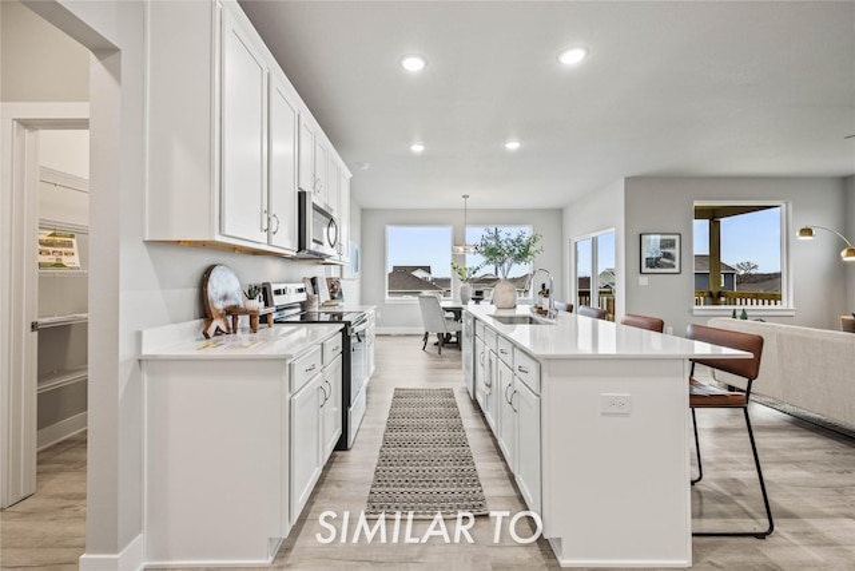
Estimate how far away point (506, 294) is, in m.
3.82
